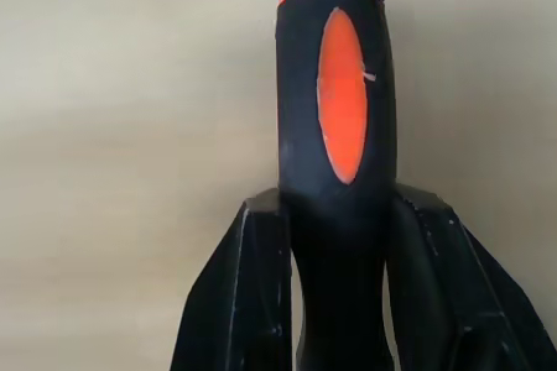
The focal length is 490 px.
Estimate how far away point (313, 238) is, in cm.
9.0
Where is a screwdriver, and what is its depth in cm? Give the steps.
Location: (336, 145)
Opposite edges: (281, 198), (390, 196)
Size in the image = √((390 − 281)² + (198 − 196)²) = 109 px
Physical size ≈ 2.0 cm
Depth = focal length × physical size ÷ size in the image = 490 × 2.0 ÷ 109 = 9.0 cm
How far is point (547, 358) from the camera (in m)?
0.063
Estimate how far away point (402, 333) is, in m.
0.083
